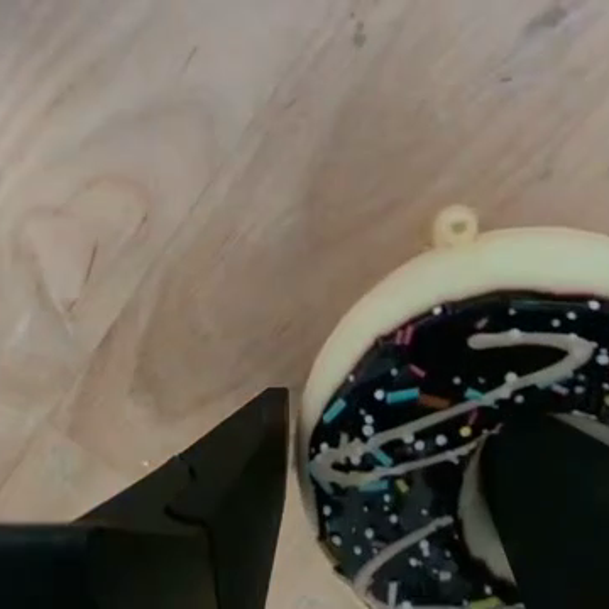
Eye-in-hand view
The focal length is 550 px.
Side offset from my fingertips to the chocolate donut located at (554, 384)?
Right by 2.4 centimetres
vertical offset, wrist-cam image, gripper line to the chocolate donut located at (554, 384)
Up by 1.7 centimetres
